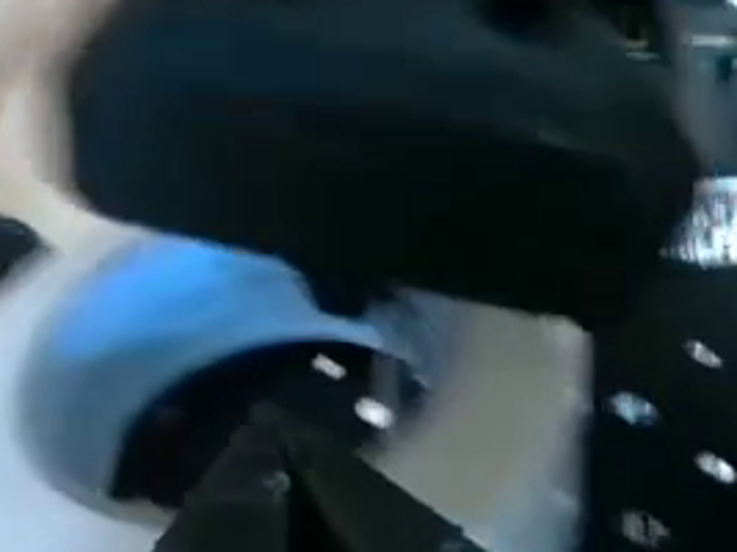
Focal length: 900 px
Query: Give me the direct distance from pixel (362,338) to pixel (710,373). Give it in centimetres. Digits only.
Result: 6.6
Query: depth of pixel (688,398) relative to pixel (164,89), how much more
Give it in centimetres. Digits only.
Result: 11.0
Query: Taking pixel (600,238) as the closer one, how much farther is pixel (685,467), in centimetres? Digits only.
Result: 9.5
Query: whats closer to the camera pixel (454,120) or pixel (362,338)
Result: pixel (454,120)
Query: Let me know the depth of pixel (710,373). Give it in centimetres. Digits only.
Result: 18.5
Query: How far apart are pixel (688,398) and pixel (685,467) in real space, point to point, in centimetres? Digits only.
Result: 1.5
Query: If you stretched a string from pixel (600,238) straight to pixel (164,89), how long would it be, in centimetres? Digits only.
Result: 3.7
